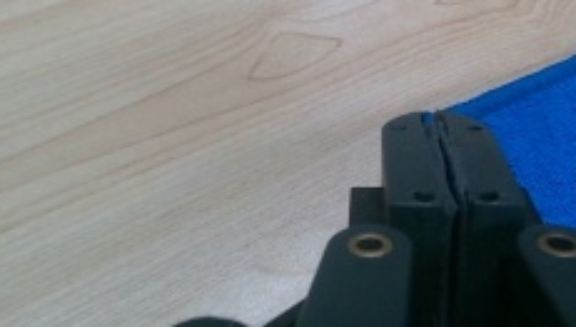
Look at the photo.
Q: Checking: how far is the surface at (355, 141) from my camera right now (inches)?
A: Around 6.0 in
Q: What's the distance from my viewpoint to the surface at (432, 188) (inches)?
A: Around 3.3 in
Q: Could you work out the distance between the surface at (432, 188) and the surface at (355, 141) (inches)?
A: Around 2.7 in
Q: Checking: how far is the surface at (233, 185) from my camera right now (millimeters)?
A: Around 146 mm
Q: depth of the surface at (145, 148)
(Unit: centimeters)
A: Around 15.1 cm
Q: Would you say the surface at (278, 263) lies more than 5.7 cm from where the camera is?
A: Yes
